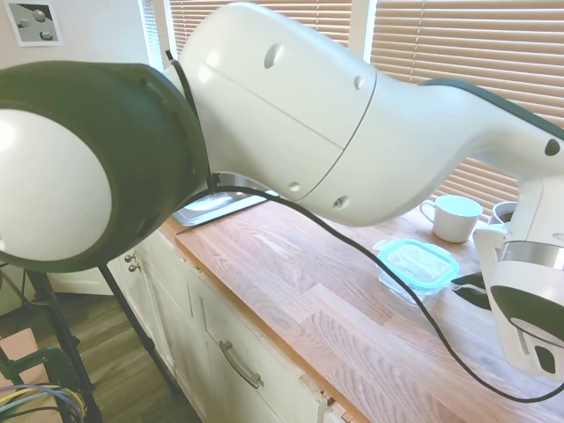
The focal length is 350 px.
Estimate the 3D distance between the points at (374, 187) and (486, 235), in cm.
37.2
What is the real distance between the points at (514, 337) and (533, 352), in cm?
4.1
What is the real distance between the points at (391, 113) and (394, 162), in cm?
2.6
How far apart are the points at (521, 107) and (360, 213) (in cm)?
16.9
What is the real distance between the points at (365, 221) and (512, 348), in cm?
41.1
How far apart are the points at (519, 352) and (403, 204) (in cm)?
40.2
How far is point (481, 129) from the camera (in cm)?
23.0
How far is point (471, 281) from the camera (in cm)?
53.7
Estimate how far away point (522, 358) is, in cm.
45.2
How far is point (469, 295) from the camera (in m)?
0.550
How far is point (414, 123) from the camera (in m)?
0.192
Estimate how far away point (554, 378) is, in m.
0.393
